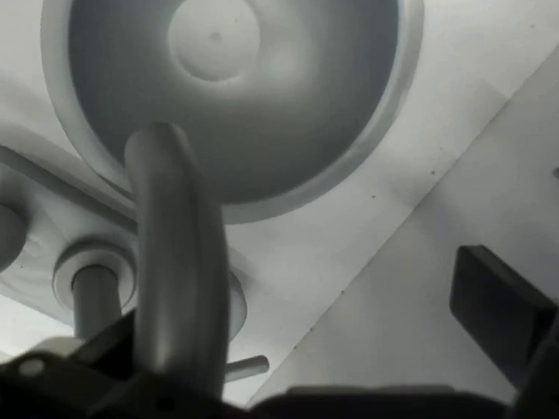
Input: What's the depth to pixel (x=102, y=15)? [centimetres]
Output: About 22.9 cm.
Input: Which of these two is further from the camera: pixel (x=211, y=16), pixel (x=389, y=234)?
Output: Pixel (x=389, y=234).
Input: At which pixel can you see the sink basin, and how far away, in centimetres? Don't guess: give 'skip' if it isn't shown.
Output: (x=409, y=48), 26.2 cm
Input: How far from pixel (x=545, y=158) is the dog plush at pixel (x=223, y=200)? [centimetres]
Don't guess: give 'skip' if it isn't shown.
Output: skip
